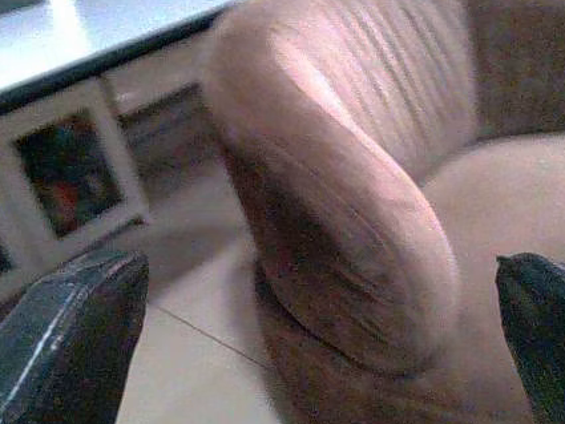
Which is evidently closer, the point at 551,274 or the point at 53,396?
the point at 53,396

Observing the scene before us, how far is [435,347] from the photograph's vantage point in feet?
1.936

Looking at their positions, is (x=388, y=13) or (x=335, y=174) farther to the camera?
(x=388, y=13)

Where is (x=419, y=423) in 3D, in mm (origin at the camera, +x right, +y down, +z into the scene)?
(152, 235, 599)

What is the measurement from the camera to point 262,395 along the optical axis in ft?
3.388

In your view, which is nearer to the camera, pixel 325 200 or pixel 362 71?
pixel 325 200

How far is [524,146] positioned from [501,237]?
274 mm

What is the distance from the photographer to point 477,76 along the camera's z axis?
3.255ft

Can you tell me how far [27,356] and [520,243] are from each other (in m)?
0.708

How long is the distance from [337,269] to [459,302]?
17.2cm

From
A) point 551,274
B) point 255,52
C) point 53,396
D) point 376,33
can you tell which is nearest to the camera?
point 53,396

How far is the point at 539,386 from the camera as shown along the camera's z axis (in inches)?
3.63

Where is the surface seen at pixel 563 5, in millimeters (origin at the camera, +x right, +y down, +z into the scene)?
(480, -353, 934)

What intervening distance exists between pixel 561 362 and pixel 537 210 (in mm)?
729

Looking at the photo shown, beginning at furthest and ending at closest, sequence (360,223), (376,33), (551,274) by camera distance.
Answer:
(376,33) → (360,223) → (551,274)

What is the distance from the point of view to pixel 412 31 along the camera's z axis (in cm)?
93.6

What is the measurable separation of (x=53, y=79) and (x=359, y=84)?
17.14 inches

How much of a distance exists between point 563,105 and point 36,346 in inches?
42.86

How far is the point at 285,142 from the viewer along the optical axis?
0.563 m

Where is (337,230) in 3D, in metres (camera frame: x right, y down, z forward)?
(0.053, 0.019, 0.534)

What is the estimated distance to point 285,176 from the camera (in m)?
0.557

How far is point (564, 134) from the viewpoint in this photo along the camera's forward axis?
0.935 m

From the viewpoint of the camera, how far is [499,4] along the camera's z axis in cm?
95.7
